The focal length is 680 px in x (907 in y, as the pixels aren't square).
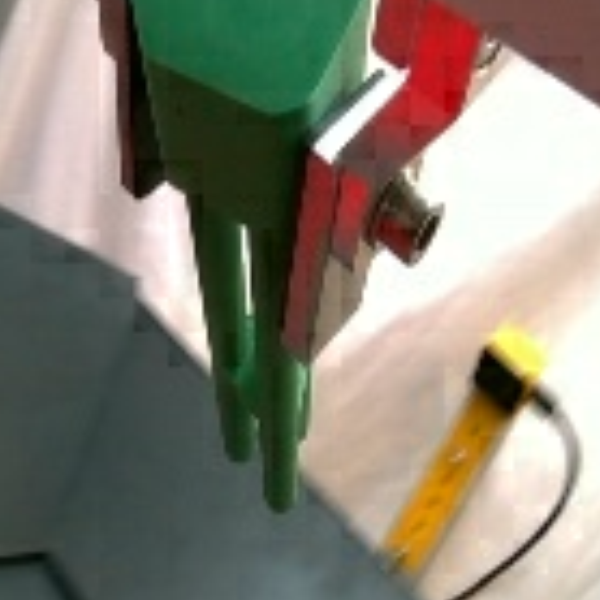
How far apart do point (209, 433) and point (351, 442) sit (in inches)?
5.81

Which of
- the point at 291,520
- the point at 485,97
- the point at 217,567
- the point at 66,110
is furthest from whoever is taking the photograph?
the point at 66,110

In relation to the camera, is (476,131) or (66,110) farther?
(66,110)

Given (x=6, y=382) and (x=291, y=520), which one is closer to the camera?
(x=6, y=382)

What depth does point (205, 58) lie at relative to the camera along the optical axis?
117 millimetres

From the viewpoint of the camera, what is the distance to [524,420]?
2.077 ft

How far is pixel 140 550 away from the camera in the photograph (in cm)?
52.2

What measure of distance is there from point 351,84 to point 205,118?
0.087ft

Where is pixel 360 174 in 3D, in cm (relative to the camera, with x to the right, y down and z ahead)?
(0.9, -1.5, 11.2)

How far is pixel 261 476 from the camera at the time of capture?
580 mm

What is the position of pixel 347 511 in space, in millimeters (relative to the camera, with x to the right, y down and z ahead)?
(45, 154, 660)

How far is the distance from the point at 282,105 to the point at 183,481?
0.480 m

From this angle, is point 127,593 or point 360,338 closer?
point 127,593

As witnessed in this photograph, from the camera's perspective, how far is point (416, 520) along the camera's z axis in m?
0.614

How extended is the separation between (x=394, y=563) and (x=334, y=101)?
0.533 meters

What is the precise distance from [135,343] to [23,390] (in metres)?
0.148

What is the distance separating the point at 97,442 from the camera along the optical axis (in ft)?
1.865

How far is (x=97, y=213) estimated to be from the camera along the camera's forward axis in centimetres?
81.2

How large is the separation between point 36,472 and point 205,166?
0.441 meters

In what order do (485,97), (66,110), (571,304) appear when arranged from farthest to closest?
1. (66,110)
2. (485,97)
3. (571,304)

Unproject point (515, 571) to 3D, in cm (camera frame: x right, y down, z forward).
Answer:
(18.7, 18.0, 61.6)

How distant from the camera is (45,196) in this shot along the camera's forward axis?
84.6 centimetres

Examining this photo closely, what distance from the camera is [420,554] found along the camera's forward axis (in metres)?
0.609
